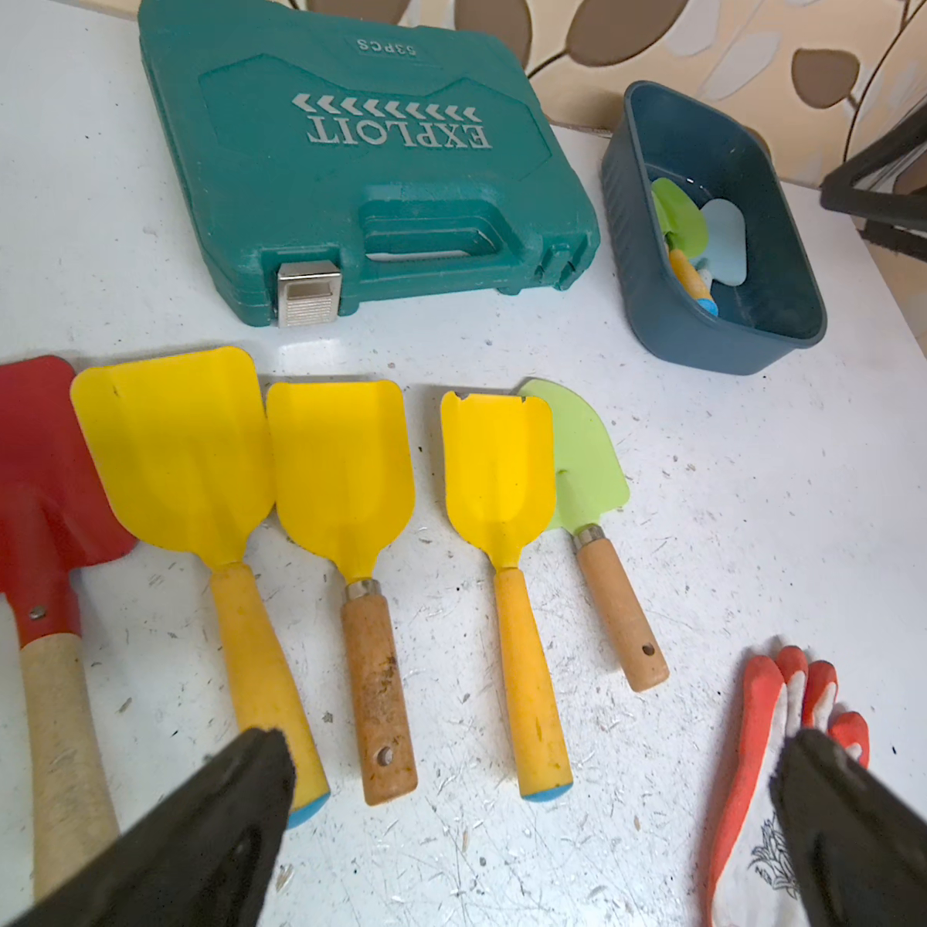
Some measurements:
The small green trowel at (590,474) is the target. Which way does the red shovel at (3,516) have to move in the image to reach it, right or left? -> right
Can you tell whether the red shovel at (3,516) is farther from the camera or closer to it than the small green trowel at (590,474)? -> closer
